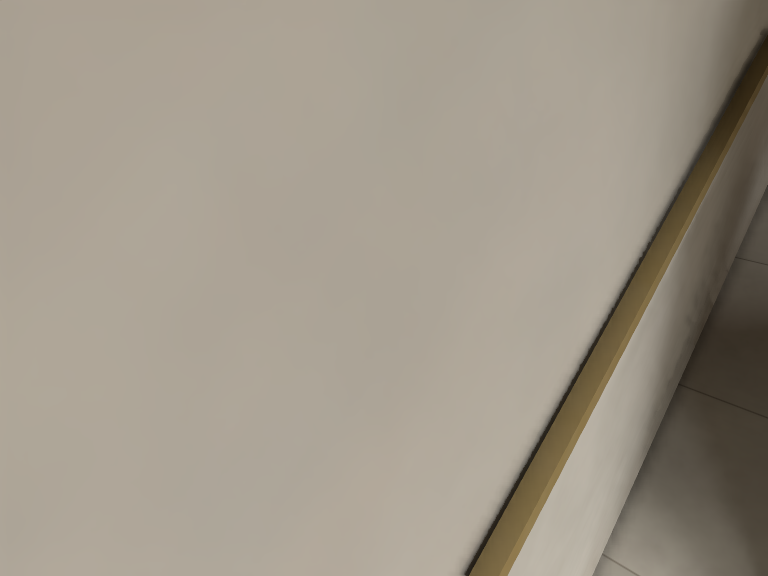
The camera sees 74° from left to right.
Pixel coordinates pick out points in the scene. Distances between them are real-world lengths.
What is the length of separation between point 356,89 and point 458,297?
0.13 meters

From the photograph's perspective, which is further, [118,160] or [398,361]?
[398,361]

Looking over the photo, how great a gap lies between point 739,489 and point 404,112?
168.8 centimetres

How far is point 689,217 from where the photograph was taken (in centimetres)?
59.2

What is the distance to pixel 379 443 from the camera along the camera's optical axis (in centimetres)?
24.0

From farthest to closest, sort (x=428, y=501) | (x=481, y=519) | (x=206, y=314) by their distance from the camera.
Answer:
(x=481, y=519) > (x=428, y=501) > (x=206, y=314)

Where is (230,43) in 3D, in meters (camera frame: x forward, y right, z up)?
(0.123, -0.037, 0.059)

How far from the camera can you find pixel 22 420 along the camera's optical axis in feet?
0.37

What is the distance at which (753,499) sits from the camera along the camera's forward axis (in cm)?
138.4

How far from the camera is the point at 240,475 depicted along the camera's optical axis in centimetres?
17.3

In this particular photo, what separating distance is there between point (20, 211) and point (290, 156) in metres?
0.07

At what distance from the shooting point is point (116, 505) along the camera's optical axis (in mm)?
138

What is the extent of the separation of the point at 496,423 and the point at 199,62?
31.2cm

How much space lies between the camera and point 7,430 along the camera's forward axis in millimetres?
111

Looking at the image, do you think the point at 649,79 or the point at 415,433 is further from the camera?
the point at 649,79

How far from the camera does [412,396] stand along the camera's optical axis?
0.25m

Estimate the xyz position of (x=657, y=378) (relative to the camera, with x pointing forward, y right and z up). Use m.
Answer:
(1.105, 0.595, -0.197)

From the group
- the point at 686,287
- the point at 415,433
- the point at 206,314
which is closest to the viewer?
the point at 206,314

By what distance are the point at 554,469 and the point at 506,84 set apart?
34.6 centimetres

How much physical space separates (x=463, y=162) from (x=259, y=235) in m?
0.11

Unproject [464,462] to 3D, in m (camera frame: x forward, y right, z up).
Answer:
(0.337, 0.053, -0.116)

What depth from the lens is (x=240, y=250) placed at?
14.4cm

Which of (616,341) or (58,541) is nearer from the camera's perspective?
(58,541)
